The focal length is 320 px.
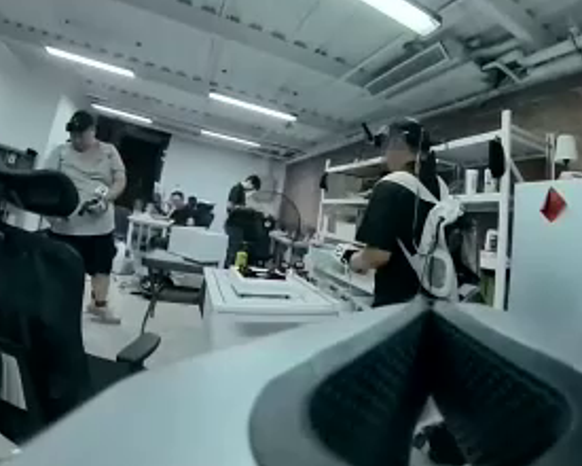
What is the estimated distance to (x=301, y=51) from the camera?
9.988 feet

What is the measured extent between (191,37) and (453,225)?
11.777ft

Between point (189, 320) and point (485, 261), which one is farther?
point (189, 320)

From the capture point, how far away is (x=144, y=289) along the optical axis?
13.217 feet

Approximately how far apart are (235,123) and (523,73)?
435.3 centimetres

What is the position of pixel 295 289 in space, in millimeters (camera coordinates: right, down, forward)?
(18, 304, 1840)

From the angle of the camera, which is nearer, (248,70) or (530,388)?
(530,388)

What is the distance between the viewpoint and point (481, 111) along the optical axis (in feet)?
8.127

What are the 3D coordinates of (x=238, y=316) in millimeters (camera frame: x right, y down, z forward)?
(-225, 347, 1441)

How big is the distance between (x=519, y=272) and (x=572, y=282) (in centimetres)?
33.5

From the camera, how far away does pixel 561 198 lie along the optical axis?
127.0cm

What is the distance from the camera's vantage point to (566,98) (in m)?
1.629

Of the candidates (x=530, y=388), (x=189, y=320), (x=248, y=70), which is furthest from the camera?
(x=248, y=70)

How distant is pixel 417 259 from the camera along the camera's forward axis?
3.859ft

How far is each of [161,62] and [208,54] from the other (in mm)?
1018

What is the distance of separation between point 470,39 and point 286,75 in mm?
2397

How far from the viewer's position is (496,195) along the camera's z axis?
5.456 ft

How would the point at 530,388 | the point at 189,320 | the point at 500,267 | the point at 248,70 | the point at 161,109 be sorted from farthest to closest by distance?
1. the point at 161,109
2. the point at 248,70
3. the point at 189,320
4. the point at 500,267
5. the point at 530,388

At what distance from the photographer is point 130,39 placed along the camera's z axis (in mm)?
3680

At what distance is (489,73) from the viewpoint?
2065 millimetres

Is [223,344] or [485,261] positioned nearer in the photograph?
[223,344]

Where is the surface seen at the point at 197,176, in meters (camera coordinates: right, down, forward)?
(-1.560, -0.874, 5.543)

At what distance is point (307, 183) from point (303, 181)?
127mm
